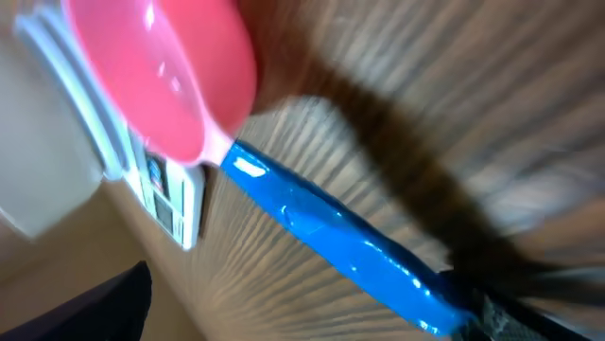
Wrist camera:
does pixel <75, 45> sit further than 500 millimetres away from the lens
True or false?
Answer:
false
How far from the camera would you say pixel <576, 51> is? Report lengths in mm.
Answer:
52 millimetres
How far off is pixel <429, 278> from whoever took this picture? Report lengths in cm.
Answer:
8.0 centimetres
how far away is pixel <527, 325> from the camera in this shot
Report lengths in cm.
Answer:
6.3 centimetres
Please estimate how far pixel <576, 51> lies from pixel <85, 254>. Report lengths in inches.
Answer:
42.8 inches
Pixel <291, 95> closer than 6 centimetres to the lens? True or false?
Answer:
false
